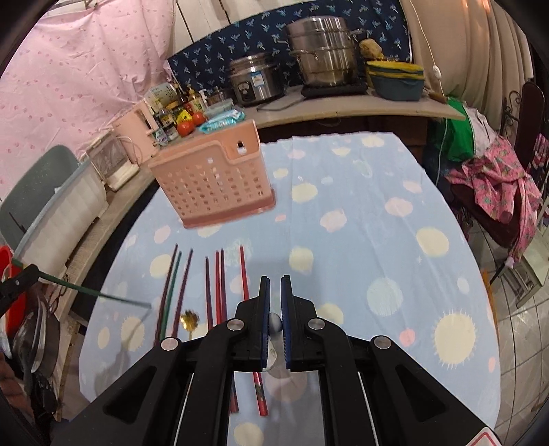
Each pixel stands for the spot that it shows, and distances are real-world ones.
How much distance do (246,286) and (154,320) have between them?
16.2 centimetres

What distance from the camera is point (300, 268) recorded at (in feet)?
0.90

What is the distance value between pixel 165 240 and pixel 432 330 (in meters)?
0.46

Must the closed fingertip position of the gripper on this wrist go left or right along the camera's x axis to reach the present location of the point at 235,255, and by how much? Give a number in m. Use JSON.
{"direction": "left", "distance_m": 0.062}

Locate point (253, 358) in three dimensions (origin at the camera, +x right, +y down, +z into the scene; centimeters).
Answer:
(-0.7, 4.2, 6.0)

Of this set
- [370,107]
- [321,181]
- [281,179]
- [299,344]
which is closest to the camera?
[299,344]

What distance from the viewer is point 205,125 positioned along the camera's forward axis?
764mm

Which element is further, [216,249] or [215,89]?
[215,89]

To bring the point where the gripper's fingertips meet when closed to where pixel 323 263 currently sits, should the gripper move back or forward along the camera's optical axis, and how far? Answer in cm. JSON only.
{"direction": "forward", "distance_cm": 13.9}

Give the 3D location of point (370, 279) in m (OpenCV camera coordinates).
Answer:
(0.114, 0.059, 0.234)

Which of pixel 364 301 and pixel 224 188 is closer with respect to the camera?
pixel 364 301

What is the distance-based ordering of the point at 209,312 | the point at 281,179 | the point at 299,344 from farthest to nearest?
the point at 281,179, the point at 209,312, the point at 299,344

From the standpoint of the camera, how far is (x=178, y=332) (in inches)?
9.75

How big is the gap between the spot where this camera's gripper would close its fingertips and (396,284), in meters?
0.17

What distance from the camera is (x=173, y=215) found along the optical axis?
0.44 m

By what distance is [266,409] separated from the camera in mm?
162

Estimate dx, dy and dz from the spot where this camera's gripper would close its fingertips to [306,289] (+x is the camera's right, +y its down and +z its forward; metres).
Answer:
(0.036, 0.035, 0.121)

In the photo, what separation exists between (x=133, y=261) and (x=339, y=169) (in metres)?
0.47

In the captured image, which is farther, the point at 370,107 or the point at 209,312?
the point at 370,107

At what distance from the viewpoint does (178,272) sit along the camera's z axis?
32.4cm

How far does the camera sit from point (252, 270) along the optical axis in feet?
0.95

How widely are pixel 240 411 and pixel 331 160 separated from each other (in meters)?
0.46

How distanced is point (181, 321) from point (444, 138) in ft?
3.43

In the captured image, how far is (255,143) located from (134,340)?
382 millimetres

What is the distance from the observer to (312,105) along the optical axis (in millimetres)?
687

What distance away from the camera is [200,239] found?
361 millimetres

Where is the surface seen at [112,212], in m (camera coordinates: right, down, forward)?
(-0.485, -0.054, 0.493)
